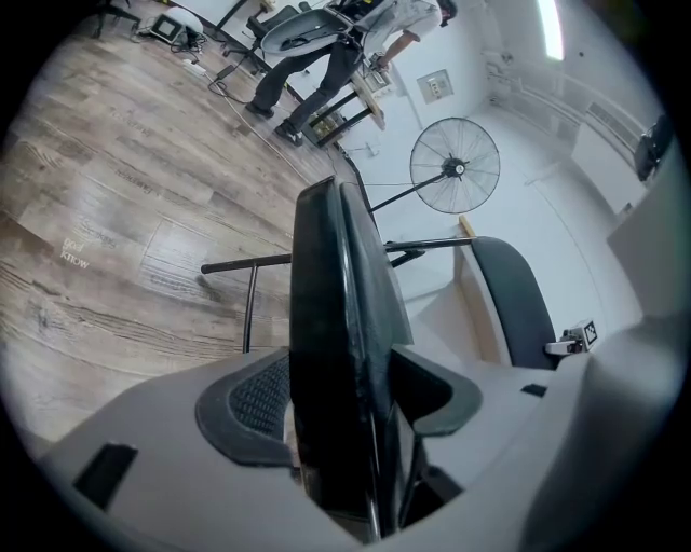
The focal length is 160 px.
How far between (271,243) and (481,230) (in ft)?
6.469

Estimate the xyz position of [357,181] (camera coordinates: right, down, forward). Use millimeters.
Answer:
(257, -1622, 2716)

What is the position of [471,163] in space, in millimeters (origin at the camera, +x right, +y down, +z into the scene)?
(1027, -873, 967)

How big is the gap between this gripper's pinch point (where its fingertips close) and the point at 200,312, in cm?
45.5

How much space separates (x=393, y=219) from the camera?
6.925 feet

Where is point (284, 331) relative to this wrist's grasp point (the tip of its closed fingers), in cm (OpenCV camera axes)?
(-22.2, 16.5, 44.1)

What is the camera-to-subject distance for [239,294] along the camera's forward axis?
0.459 m

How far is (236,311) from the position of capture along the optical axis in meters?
0.435

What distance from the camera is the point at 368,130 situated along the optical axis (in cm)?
223.3

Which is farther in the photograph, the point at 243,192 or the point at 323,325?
the point at 243,192

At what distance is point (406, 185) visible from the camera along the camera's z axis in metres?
2.145

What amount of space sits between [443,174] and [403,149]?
173.6 cm

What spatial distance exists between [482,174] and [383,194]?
149.2cm

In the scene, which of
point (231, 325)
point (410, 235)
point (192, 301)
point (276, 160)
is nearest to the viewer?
point (192, 301)

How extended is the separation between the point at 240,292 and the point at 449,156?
1.610m

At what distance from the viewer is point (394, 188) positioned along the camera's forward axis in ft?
7.390

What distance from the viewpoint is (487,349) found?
0.888 meters

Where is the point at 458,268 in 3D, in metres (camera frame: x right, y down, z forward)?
(0.845, -0.017, 1.058)

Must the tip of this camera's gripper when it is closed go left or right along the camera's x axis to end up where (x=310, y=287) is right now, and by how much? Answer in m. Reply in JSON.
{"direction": "left", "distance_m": 0.027}

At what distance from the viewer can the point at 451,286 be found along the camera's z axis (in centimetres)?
144.4

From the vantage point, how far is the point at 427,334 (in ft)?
4.727

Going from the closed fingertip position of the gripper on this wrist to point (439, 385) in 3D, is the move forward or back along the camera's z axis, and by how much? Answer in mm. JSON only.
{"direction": "back", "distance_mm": 51}

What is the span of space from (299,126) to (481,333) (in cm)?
212.4

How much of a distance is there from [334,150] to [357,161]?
677mm

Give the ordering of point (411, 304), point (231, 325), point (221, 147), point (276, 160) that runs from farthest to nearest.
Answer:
point (411, 304)
point (276, 160)
point (221, 147)
point (231, 325)

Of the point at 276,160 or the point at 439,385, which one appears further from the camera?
the point at 276,160
